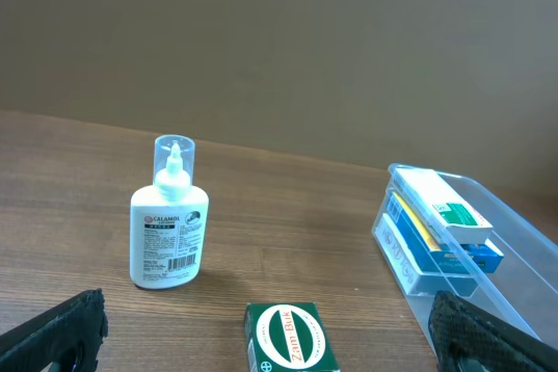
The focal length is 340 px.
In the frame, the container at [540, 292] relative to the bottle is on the right.
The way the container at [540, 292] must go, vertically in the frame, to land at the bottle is up.
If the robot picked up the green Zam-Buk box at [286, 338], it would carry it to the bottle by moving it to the left in the frame.
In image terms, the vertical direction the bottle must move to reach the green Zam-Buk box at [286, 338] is down.
